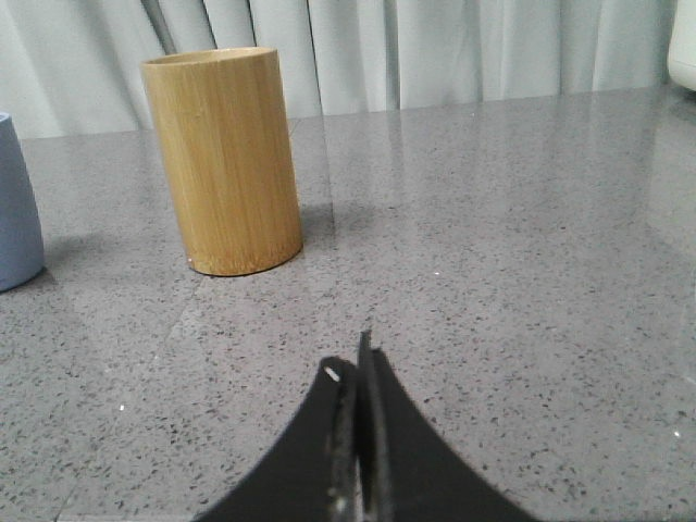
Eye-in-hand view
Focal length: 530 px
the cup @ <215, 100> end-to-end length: 6 inches
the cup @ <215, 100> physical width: 3 inches
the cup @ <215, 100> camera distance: 12 inches
